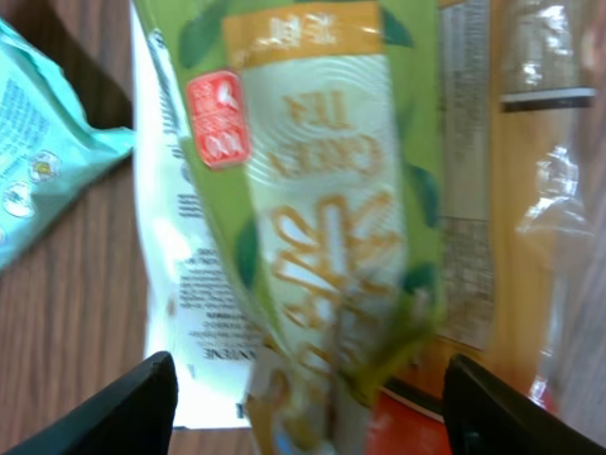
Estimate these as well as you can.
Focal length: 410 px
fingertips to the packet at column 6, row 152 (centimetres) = 13.0
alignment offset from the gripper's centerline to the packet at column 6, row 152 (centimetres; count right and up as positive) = [-10.6, 3.6]
